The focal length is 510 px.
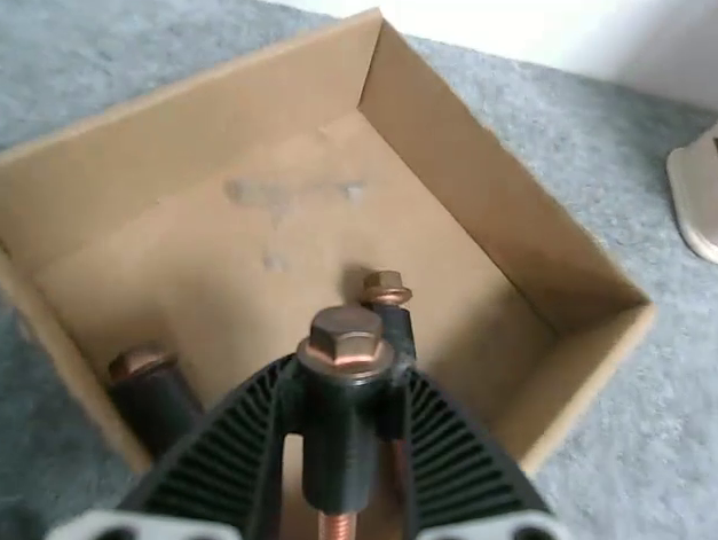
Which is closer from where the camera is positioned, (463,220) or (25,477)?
(25,477)

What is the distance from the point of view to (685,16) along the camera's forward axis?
27.5 cm

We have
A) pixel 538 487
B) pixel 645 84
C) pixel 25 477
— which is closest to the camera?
pixel 25 477

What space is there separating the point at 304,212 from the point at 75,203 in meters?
0.086

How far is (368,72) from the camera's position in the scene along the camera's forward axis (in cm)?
24.0

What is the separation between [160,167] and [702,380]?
26.1 cm

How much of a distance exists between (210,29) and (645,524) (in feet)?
0.967

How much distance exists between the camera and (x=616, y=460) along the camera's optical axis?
0.708 feet

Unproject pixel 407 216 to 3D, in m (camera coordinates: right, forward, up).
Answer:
(0.022, 0.239, 0.025)

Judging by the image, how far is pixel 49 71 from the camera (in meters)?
0.223

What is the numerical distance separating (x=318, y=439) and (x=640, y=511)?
169 mm

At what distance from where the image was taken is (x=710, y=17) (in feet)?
0.898

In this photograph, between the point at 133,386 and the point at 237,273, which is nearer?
the point at 133,386

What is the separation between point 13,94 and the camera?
21.4 cm

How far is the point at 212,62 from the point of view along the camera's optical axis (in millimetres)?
248

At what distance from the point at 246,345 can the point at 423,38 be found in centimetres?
21.3

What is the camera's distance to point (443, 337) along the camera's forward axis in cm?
21.8

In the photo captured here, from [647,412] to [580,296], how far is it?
0.068 meters

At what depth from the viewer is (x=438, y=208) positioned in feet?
0.805

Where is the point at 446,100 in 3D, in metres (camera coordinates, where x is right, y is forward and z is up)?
(0.037, 0.219, 0.072)

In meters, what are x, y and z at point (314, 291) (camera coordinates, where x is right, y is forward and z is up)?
(-0.018, 0.211, -0.009)

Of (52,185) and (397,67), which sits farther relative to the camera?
(397,67)

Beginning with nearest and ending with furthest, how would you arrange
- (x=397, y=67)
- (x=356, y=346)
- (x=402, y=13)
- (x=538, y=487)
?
(x=356, y=346)
(x=538, y=487)
(x=397, y=67)
(x=402, y=13)
